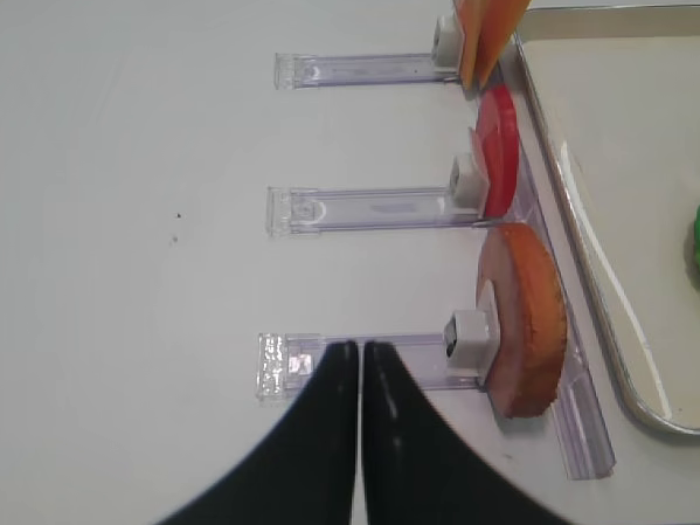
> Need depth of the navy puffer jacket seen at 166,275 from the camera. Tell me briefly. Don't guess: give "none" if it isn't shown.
none
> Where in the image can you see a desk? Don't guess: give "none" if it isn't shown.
134,212
